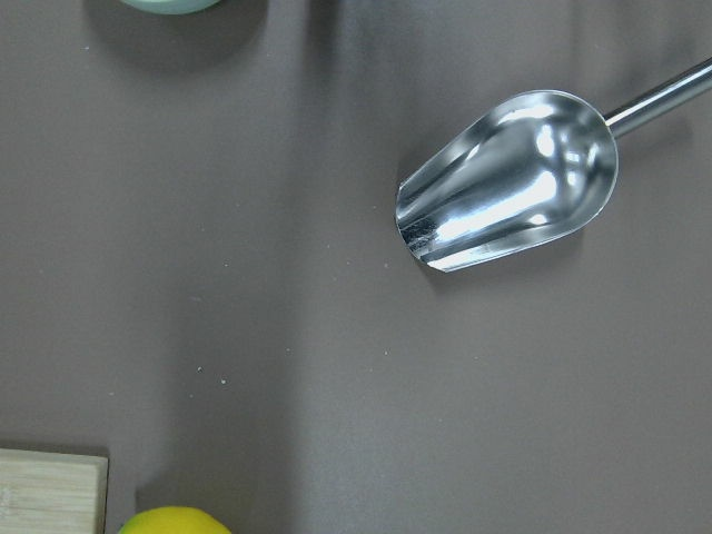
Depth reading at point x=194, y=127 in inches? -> 14.8in
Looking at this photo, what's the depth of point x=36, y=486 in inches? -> 13.8in
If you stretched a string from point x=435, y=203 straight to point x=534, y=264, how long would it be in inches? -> 3.5in
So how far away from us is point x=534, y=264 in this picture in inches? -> 14.8in
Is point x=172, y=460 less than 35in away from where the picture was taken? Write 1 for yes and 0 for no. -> 1
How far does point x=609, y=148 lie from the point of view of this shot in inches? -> 13.2in
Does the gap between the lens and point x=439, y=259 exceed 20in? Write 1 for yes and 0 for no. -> 0
